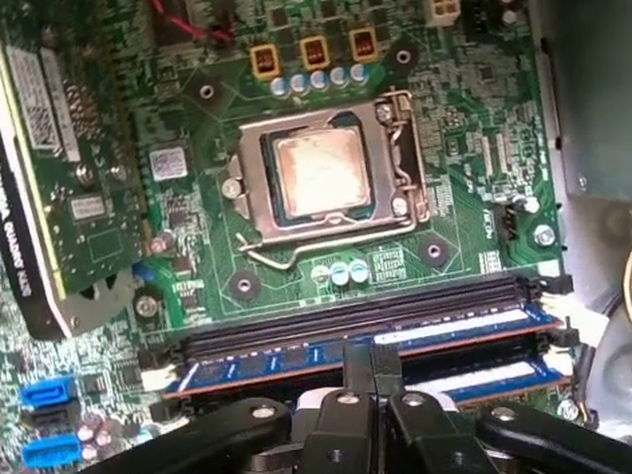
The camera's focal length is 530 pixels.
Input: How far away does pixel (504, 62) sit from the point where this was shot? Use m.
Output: 0.196 meters from the camera.
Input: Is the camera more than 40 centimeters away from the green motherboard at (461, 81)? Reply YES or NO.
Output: NO
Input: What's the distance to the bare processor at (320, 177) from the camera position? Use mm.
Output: Close to 198 millimeters.
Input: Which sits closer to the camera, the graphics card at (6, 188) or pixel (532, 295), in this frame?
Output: The graphics card at (6, 188) is the nearer one.
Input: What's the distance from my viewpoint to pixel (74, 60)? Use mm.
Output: Its depth is about 162 millimeters.
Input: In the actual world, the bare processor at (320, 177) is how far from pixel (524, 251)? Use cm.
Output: It comes to 8.5 centimeters.
